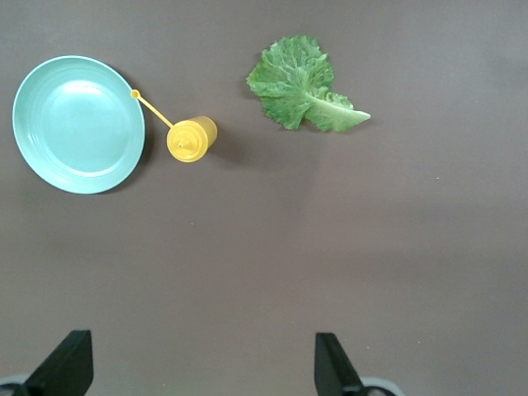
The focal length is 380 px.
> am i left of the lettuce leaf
Yes
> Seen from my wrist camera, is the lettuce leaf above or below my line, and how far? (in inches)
Target offset 7.5 inches up.
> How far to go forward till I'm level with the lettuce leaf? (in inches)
Around 15.3 inches forward.
